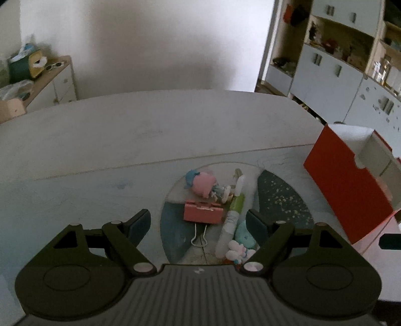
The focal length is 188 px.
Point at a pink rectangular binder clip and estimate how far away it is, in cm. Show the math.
Position in the image: (202, 212)
Endpoints: (184, 210), (223, 214)
Size in pixels = √((223 - 184)² + (214 - 210)²) = 39 px
Actual size ≈ 5.0 cm
Distance = focal length · actual size / size in pixels = 188 · 5.0 / 39 = 24.1 cm
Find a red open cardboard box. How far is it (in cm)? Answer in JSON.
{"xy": [343, 186], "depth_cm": 25.3}
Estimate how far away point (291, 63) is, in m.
2.28
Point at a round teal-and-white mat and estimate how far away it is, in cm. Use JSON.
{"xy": [283, 197], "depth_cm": 28.9}
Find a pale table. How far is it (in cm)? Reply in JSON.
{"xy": [149, 140], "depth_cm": 35.3}
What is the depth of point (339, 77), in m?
1.46
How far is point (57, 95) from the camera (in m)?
0.65
